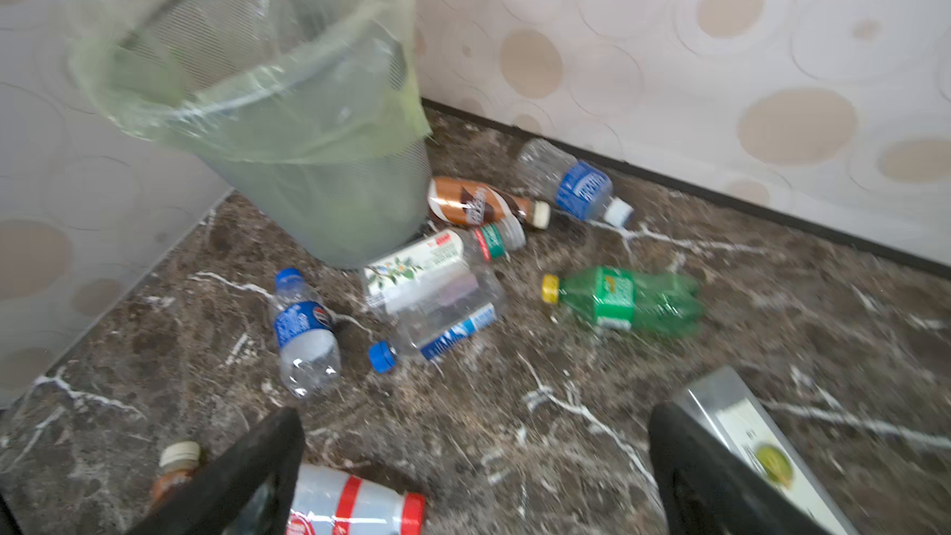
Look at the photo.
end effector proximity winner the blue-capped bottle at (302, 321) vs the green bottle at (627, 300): green bottle
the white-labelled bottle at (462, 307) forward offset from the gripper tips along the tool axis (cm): 25.0
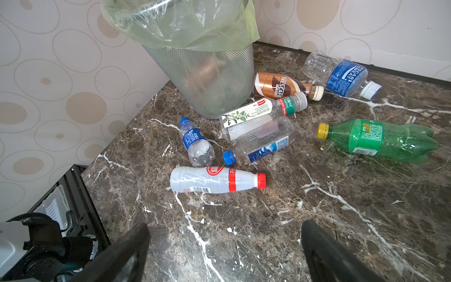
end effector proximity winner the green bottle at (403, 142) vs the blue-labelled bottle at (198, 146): blue-labelled bottle
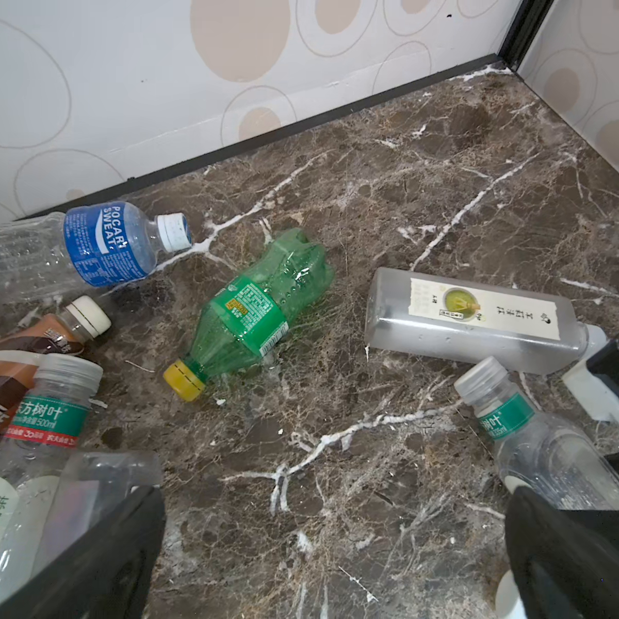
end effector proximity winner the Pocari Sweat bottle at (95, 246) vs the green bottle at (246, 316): green bottle
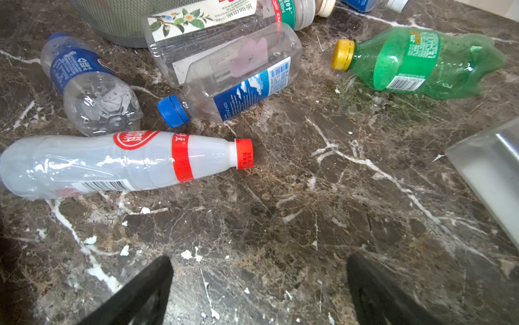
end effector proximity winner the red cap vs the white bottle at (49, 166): red cap
